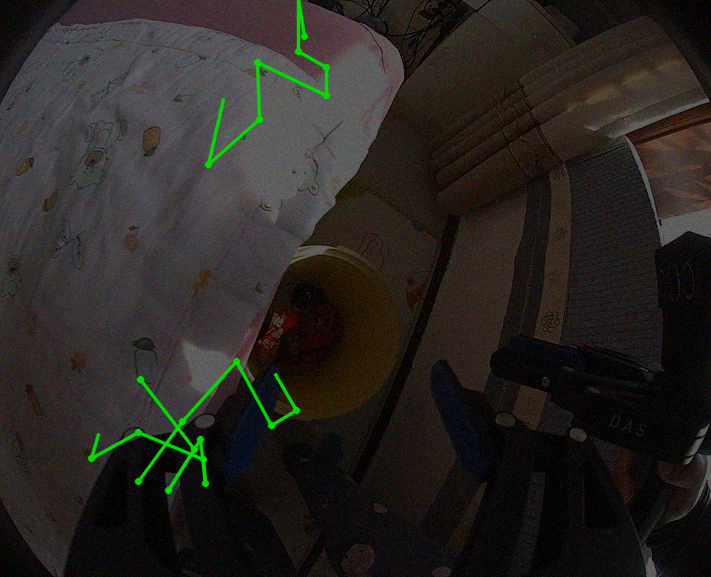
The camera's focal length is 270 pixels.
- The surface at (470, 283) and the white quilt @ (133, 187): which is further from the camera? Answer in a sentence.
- In this photo, of the surface at (470, 283) and the white quilt @ (133, 187), the more distant one is the surface at (470, 283).
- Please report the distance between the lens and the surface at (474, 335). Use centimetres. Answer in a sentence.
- The range from the camera to the surface at (474, 335) is 57.2 centimetres.
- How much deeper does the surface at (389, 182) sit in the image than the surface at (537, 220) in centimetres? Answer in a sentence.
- The distance from the camera to the surface at (389, 182) minus the distance to the surface at (537, 220) comes out to 33.1 centimetres.
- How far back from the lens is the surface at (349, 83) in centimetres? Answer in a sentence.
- The picture puts the surface at (349, 83) at a depth of 20.7 centimetres.
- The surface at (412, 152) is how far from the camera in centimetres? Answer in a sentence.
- The distance from the camera to the surface at (412, 152) is 89.5 centimetres.
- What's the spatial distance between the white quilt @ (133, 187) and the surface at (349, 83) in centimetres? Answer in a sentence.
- From the white quilt @ (133, 187) to the surface at (349, 83) it is 21.4 centimetres.
